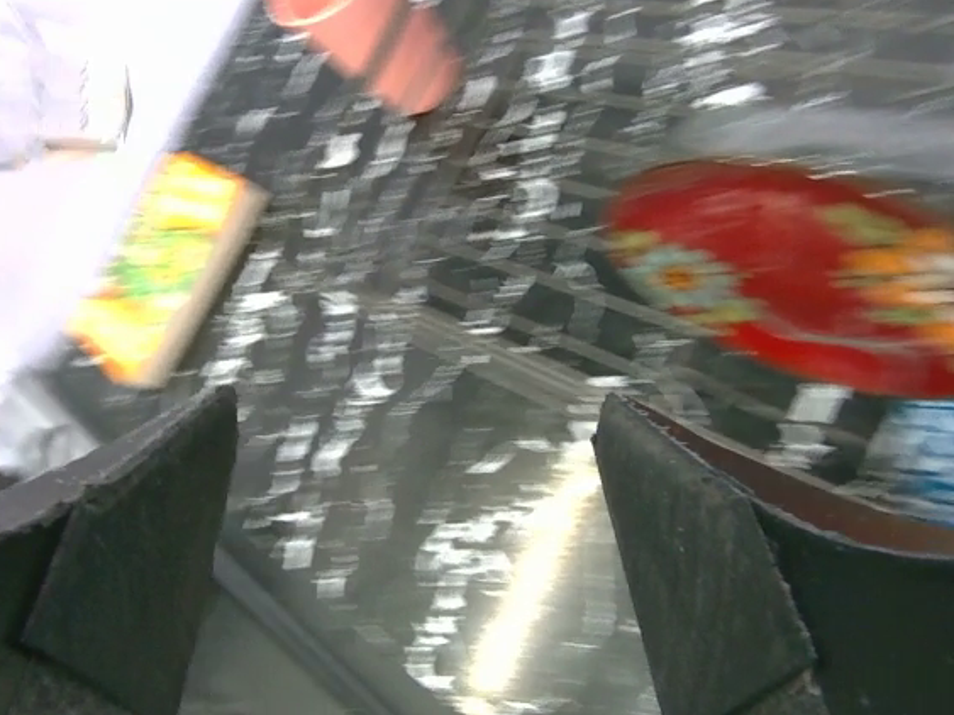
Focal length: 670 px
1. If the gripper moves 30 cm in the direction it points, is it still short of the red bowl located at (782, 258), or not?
no
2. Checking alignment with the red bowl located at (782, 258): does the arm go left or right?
right
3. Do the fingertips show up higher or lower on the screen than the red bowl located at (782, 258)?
lower
